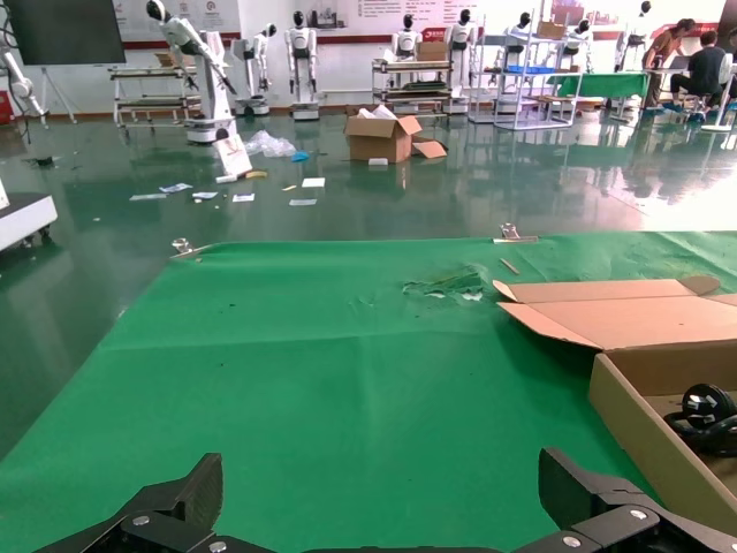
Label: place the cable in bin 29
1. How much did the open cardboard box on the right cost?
Can't tell from the photo
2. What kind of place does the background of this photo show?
It shows a large indoor room with a shiny green floor and several robots standing near the walls.
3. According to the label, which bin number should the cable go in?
Bin 29
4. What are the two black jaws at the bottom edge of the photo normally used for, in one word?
Gripping
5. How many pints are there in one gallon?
Eight pints
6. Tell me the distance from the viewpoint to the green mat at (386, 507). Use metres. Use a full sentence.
By my estimate, the green mat at (386, 507) is 0.33 m from the camera.
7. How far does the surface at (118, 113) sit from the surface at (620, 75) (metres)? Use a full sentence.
The segment joining the surface at (620, 75) and the surface at (118, 113) has a length of 5.73 m.
